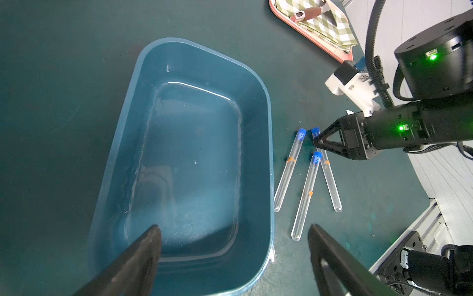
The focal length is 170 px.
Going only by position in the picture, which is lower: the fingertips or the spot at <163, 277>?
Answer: The spot at <163, 277>
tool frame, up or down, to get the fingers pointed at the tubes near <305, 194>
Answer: Down
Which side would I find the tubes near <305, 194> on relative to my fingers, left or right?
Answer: Right
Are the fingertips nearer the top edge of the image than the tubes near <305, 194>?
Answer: No
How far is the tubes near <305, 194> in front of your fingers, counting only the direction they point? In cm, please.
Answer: About 16 centimeters
